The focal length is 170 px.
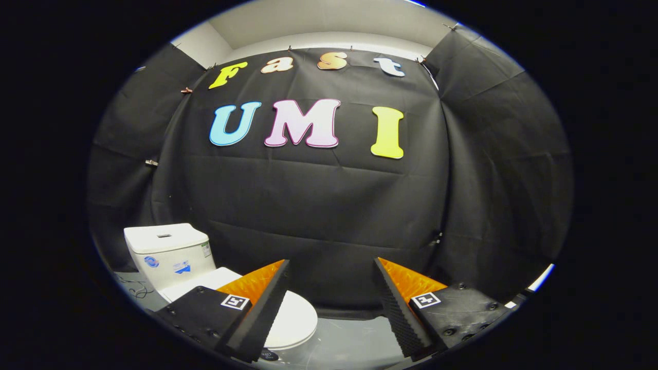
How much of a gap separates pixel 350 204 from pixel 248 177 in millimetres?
514

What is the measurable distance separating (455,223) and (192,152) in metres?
1.595

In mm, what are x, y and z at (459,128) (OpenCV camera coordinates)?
(728, -419, 698)

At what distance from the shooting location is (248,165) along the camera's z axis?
0.757m

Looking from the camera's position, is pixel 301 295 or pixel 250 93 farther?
pixel 250 93

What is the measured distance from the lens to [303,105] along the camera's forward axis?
78.2cm

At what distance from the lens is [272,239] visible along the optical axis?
0.727 metres

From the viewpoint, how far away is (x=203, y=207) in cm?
74.7

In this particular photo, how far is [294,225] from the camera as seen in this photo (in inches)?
28.79

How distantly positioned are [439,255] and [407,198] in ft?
1.369

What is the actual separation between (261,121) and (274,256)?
800 mm

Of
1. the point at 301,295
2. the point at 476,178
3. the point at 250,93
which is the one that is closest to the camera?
the point at 476,178

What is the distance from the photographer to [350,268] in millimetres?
707

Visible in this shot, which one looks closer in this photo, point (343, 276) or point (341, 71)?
point (343, 276)

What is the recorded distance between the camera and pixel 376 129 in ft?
2.534

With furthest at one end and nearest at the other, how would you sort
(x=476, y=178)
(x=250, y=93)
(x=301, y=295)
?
(x=250, y=93), (x=301, y=295), (x=476, y=178)

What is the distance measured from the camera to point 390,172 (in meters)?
0.750

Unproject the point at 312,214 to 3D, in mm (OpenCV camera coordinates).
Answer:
(-88, 114, 735)

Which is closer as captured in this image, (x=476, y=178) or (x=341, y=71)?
(x=476, y=178)

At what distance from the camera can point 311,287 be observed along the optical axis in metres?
0.699

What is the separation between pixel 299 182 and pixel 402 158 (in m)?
0.508

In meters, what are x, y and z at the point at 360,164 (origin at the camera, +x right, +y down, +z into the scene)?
(0.124, -0.143, 0.752)

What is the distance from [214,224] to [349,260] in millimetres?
734
